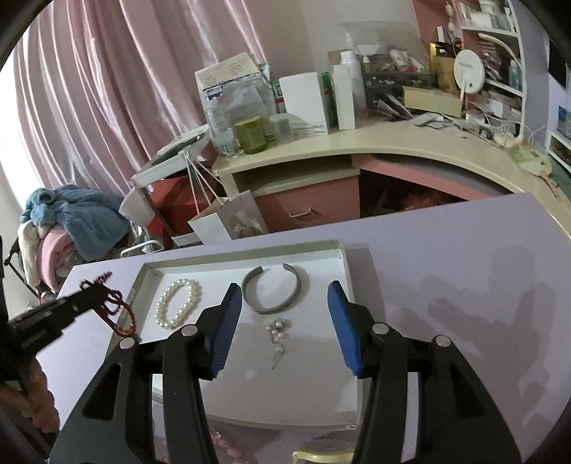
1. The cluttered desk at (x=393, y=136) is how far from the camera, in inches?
19.8 in.
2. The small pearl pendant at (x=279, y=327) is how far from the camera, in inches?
8.1 in.
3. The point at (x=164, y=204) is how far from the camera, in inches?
24.3 in.
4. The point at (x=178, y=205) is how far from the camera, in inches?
24.1 in.
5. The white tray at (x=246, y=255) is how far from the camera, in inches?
10.5 in.
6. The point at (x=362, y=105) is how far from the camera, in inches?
25.8 in.
